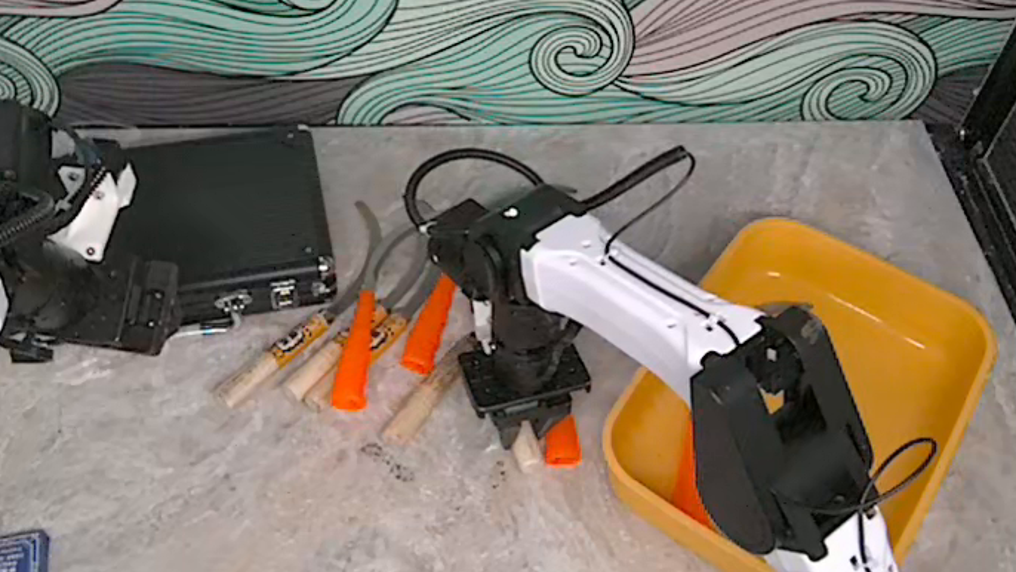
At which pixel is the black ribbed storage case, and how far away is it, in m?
(209, 211), 1.232 m
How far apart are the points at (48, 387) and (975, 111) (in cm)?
106.3
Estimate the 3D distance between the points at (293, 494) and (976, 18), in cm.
88.0
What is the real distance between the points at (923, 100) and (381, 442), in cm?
76.0
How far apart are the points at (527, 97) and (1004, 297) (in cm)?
54.2
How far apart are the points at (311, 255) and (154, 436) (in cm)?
22.2
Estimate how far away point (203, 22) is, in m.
1.18
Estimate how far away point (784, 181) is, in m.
1.20
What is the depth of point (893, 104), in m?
1.26
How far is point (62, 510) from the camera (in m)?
0.94
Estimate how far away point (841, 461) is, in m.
0.65
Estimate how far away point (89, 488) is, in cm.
95.5
